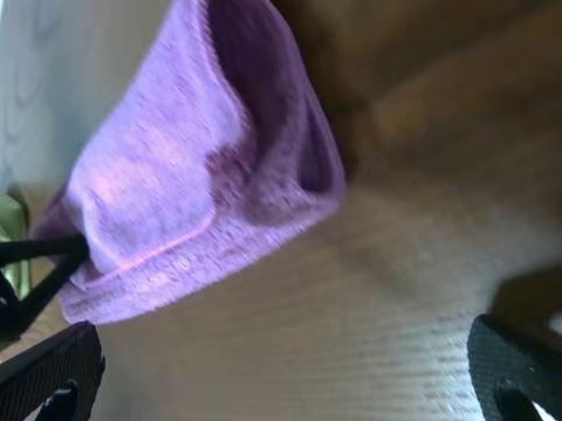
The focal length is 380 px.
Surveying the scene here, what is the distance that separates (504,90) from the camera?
88 millimetres

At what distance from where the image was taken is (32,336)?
509 mm

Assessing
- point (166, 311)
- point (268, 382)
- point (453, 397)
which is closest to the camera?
point (453, 397)

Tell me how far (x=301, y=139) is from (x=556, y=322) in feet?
0.27

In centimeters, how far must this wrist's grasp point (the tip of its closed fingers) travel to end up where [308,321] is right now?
5.1

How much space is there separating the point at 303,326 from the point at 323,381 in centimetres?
2.1

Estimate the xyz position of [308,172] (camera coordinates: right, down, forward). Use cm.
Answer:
(0.9, -1.2, 12.0)

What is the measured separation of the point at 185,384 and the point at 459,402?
0.16m

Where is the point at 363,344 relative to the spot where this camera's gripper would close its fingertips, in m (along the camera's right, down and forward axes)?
(0.029, 0.010, 0.032)

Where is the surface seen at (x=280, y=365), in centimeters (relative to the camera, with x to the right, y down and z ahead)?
(0.0, 6.5, 15.9)

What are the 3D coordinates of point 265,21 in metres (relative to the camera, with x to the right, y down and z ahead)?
(-0.005, -0.062, 0.124)

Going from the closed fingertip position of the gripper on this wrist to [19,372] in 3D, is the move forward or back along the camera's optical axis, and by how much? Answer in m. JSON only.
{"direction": "back", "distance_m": 0.028}

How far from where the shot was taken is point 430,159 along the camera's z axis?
10.3 centimetres

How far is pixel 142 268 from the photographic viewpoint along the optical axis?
203 millimetres

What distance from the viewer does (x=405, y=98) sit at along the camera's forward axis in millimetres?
105

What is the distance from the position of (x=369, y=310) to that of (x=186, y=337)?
0.13 metres

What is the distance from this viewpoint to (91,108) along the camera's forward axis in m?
0.26

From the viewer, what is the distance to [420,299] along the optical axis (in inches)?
4.35

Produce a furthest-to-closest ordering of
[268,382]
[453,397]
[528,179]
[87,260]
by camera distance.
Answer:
[87,260] > [268,382] > [453,397] > [528,179]

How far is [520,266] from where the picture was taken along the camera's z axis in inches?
3.59

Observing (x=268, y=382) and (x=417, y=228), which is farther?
(x=268, y=382)

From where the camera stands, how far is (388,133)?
0.11 metres

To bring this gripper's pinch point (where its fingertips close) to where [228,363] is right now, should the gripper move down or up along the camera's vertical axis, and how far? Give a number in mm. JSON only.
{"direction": "down", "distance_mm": 40}

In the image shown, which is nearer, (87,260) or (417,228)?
(417,228)

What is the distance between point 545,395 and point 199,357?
0.557 ft

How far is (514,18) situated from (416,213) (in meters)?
0.05

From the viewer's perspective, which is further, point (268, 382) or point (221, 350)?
point (221, 350)
